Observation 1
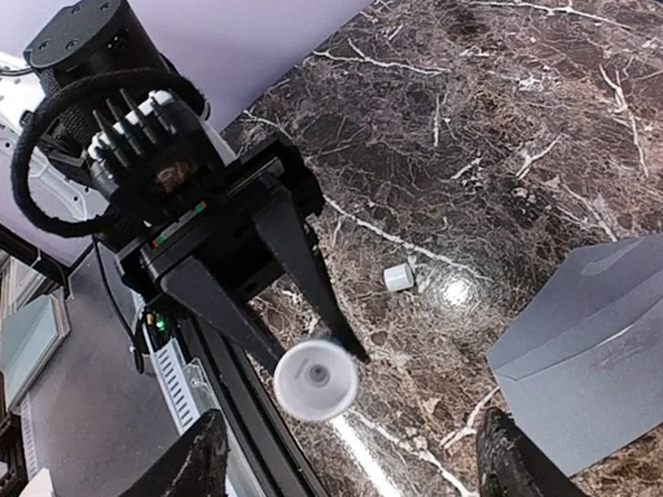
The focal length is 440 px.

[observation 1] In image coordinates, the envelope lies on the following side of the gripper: right.
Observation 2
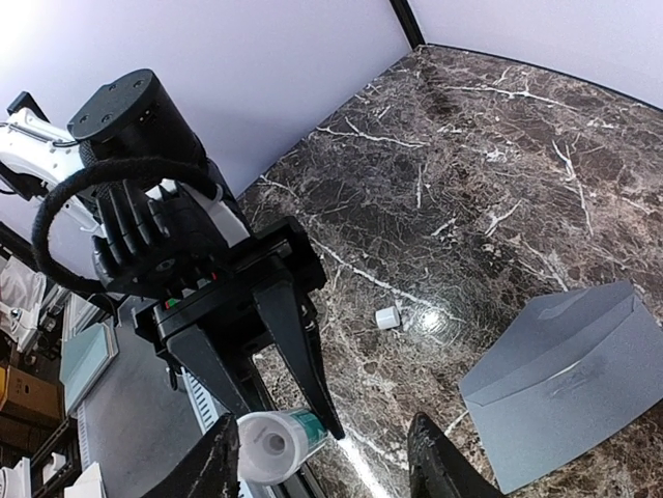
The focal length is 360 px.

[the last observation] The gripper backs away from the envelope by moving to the left.
